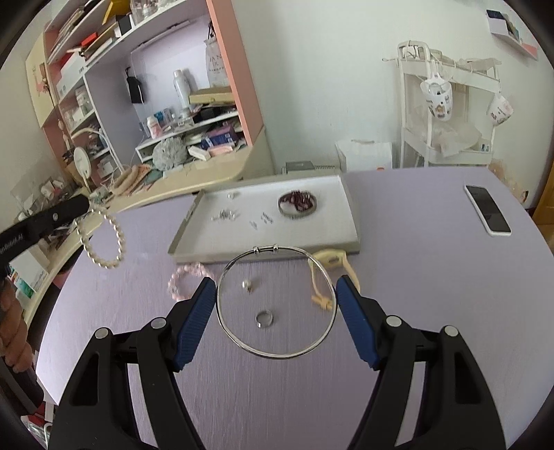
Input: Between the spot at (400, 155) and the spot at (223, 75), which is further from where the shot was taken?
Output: The spot at (400, 155).
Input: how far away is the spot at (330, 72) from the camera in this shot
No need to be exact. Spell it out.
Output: Sixty-five centimetres.
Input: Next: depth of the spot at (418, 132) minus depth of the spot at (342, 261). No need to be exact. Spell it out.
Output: Thirty-four centimetres.
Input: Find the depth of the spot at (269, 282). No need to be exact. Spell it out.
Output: Twenty-seven centimetres.
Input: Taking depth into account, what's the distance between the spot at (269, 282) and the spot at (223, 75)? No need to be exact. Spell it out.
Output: Seventy-six centimetres.
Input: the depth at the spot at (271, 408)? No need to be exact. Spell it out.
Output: Sixteen centimetres.
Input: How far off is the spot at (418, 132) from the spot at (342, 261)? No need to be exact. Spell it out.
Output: Sixty-seven centimetres.
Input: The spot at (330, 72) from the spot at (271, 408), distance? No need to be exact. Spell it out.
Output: Ninety-five centimetres.
